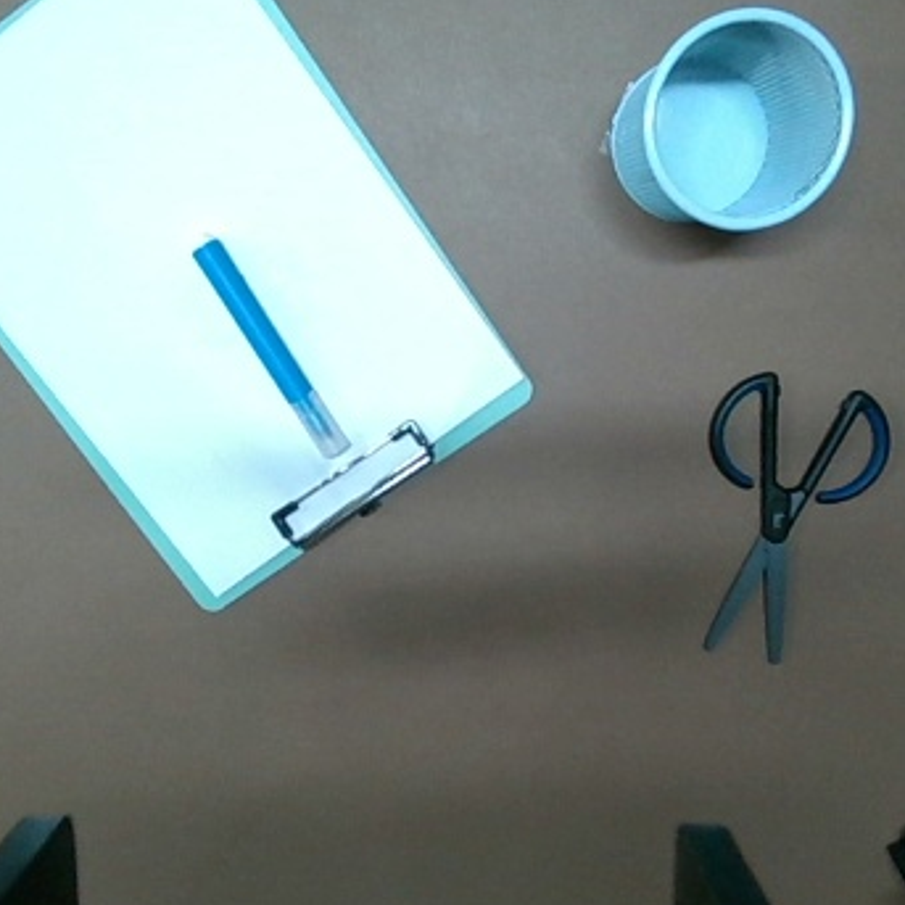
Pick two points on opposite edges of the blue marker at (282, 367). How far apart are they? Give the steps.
Actual span ≈ 12.9 cm
Edge pixels: (203, 243), (338, 454)
Span in pixels = √((338 - 203)² + (454 - 243)²) = 250 px
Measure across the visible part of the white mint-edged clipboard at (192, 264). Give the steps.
Actual span ≈ 22.1 cm
Edge pixels: (34, 386), (363, 135)
Span in pixels = √((363 - 34)² + (386 - 135)²) = 414 px
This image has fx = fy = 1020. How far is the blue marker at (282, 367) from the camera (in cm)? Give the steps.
Distance from the camera = focal length × actual span / span in pixels = 1020 × 12.9 / 250 = 52.6 cm
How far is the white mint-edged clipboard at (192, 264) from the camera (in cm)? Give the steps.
Distance from the camera = focal length × actual span / span in pixels = 1020 × 22.1 / 414 = 54.4 cm
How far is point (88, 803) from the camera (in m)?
0.600
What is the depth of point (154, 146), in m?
0.524
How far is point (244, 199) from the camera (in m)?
0.529
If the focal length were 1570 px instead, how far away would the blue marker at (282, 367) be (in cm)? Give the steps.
Distance from the camera = focal length × actual span / span in pixels = 1570 × 12.9 / 250 = 81.0 cm
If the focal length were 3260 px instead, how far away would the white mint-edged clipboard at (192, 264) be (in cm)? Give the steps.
Distance from the camera = focal length × actual span / span in pixels = 3260 × 22.1 / 414 = 174.0 cm
